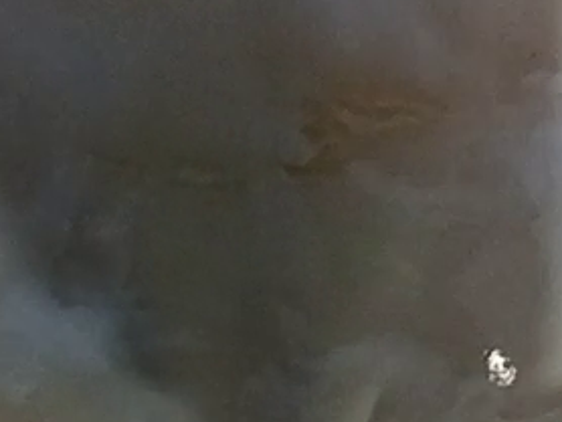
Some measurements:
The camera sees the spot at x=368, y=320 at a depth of 0.079 m.
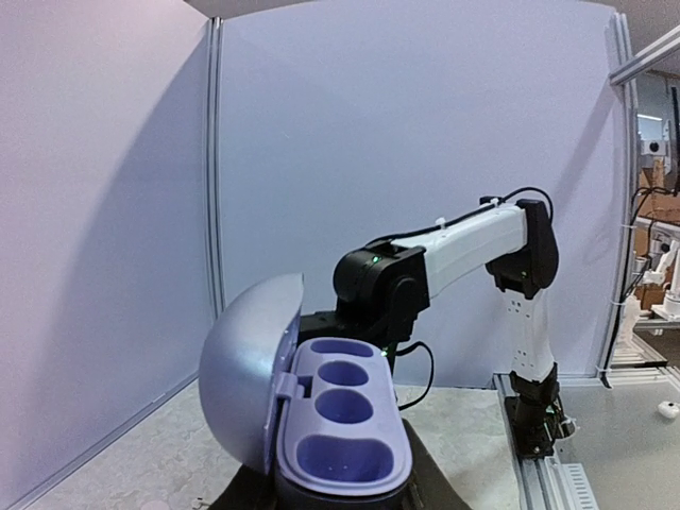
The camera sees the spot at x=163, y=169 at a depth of 0.731 m.
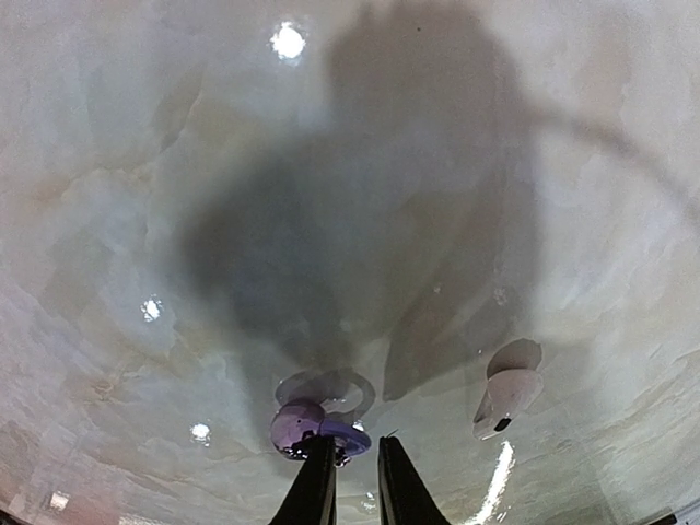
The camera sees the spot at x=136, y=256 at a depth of 0.084 m.
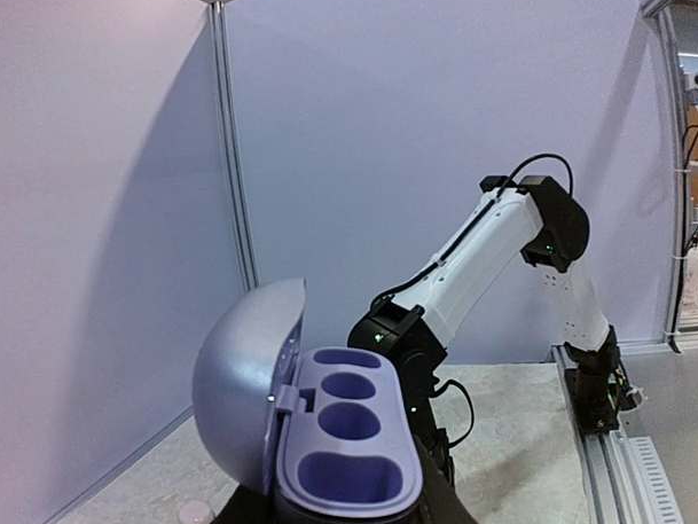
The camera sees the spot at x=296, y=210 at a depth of 0.916 m.
